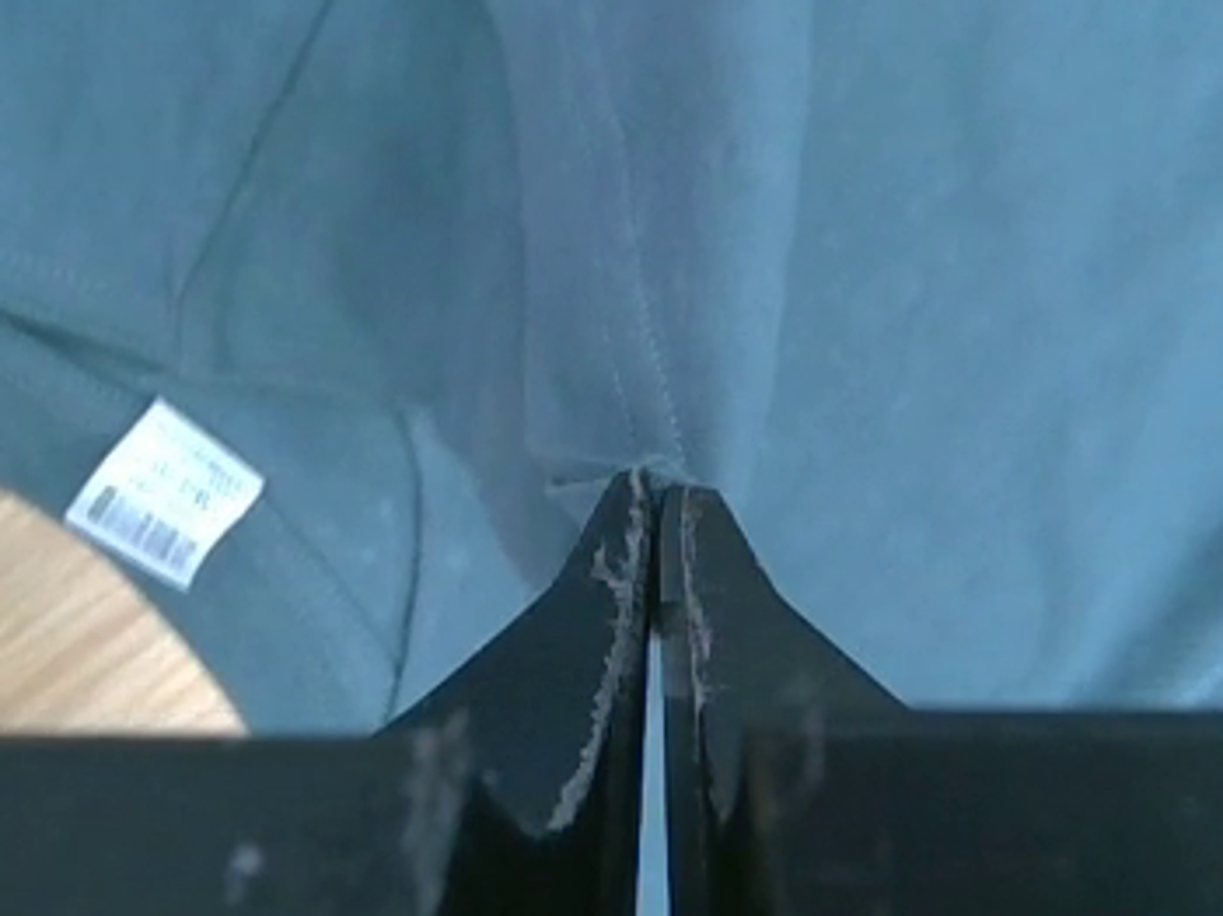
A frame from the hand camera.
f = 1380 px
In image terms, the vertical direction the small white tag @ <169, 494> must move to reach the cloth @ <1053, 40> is up.
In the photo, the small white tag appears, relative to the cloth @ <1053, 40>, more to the left.
